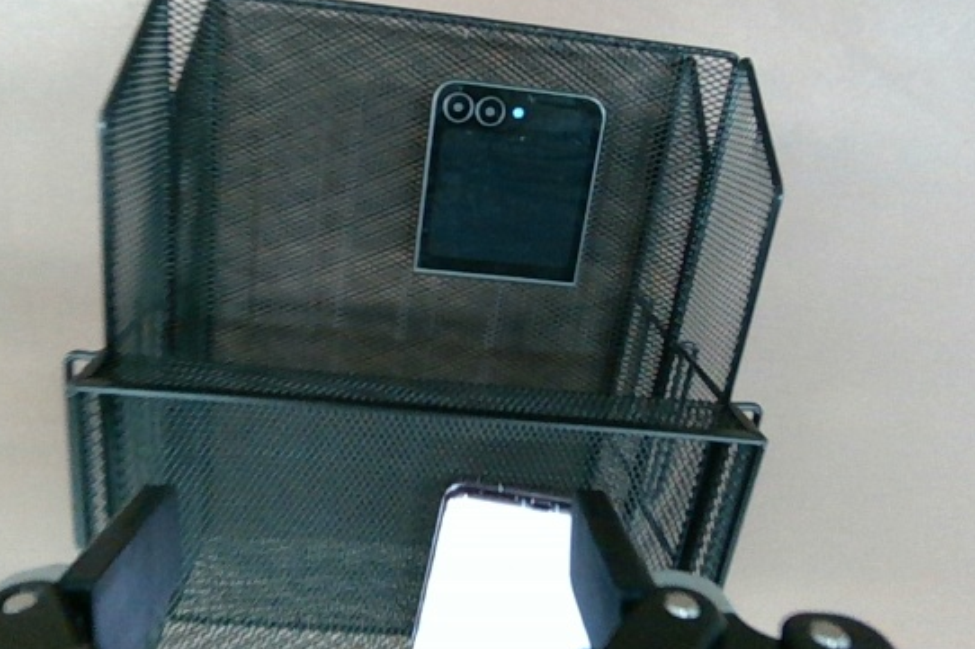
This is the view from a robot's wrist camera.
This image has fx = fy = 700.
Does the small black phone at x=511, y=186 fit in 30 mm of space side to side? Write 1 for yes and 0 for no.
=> 0
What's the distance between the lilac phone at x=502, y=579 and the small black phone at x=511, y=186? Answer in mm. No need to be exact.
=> 159 mm
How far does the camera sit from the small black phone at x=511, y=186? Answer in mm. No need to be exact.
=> 291 mm
